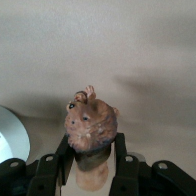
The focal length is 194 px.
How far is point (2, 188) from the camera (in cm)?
9.6
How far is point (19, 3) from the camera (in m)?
0.235
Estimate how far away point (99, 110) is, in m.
0.126
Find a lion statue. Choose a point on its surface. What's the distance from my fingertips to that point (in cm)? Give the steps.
Where the fingertips would meet: at (93, 151), depth ≈ 16.4 cm
Lion statue: at (90, 129), depth ≈ 11.5 cm
Forward = object depth − fingertip depth = 11.5 − 16.4 = -4.9 cm
Right of the fingertips ≈ 0.1 cm
Down from the fingertips ≈ -3.2 cm
Distance = √(forward² + right² + down²) = √((-4.9)² + 0.1² + (-3.2)²) = 5.9 cm
